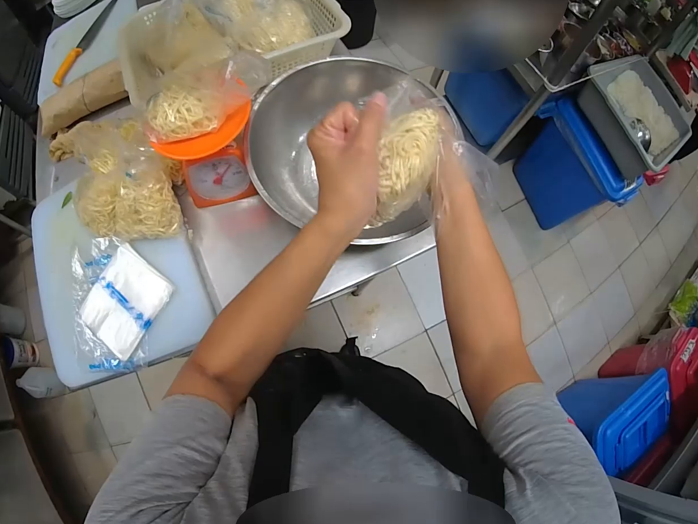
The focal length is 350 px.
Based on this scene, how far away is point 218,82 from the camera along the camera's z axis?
419 mm

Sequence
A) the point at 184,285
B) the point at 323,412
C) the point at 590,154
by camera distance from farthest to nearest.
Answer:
the point at 590,154, the point at 184,285, the point at 323,412

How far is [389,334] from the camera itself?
1.395 meters

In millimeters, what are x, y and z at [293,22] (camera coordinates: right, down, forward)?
(-97, -470, 561)

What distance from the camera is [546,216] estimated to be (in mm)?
1525

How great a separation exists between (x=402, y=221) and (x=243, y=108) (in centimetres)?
26.5

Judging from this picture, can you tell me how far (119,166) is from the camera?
411 millimetres

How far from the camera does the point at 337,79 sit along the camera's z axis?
0.430 metres

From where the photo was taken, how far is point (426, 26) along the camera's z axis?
1.482 metres

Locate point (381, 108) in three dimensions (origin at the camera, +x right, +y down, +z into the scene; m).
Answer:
(0.030, -0.128, 0.273)

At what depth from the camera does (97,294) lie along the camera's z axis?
479 millimetres

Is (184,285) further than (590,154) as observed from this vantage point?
No

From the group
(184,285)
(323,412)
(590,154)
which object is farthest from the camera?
(590,154)

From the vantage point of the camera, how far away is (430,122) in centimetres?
31.3

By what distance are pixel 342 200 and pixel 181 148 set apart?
0.280 meters

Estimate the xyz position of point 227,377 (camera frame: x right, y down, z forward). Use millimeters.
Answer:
(-110, 111, 299)

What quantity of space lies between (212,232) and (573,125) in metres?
1.311

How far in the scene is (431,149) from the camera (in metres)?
0.319

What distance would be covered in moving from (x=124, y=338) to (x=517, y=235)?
1.615 metres

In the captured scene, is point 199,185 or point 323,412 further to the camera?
point 199,185

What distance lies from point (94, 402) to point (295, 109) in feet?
5.341

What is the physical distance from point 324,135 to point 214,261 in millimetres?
380
